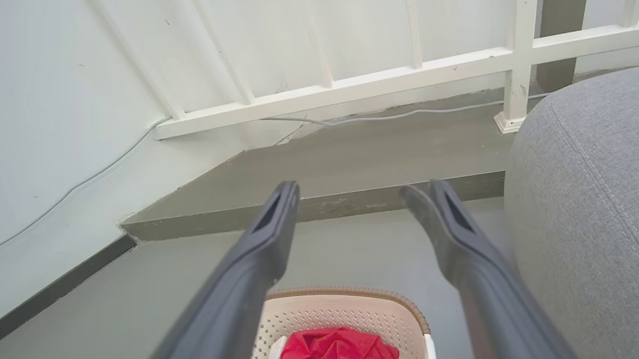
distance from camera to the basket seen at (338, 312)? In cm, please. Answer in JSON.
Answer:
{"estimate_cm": 49.1}
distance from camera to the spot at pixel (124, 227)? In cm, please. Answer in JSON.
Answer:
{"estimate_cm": 90.5}
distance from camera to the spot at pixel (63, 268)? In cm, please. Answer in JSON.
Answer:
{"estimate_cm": 86.5}
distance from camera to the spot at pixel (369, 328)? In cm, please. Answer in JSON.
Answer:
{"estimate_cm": 49.5}
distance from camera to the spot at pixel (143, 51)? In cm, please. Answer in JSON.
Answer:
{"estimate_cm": 74.0}
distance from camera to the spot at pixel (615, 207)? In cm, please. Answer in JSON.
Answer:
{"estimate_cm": 23.0}
